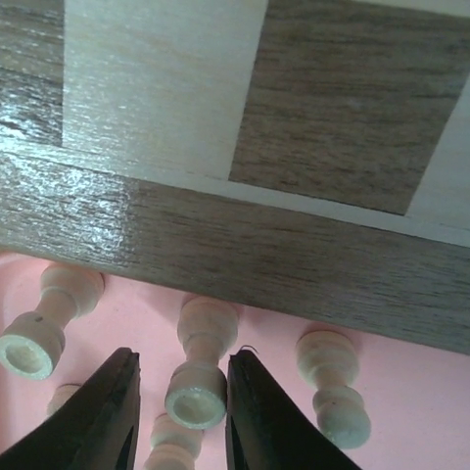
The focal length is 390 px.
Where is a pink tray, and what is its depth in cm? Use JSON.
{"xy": [429, 397], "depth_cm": 10.7}
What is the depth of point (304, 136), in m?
0.062
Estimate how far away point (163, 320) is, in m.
0.111
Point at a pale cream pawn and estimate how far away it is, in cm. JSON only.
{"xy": [326, 354], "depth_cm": 9.7}
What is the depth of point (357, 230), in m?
0.068
